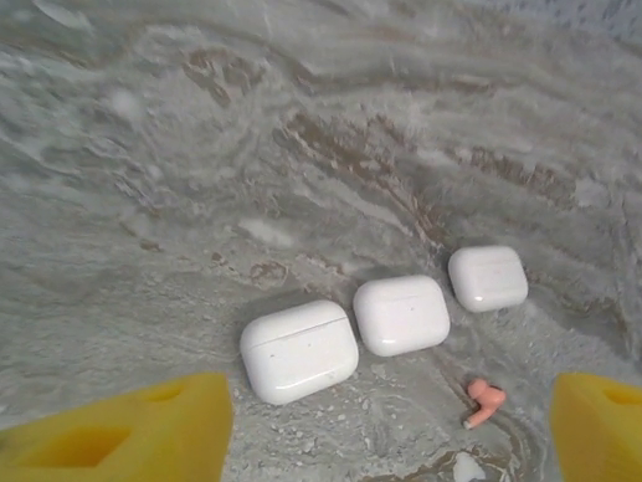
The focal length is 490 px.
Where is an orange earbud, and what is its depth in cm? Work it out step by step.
Pixel: (482, 399)
Opposite edges: (466, 428), (491, 384)
Size in pixels = sqrt((491 - 466)^2 + (428 - 384)^2) = 51 px
Physical size ≈ 2.9 cm
Depth = focal length * physical size / size in pixels = 490 * 2.9 / 51 = 27.9 cm
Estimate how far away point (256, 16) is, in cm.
36.3
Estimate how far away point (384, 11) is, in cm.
44.1
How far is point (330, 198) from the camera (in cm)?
32.0
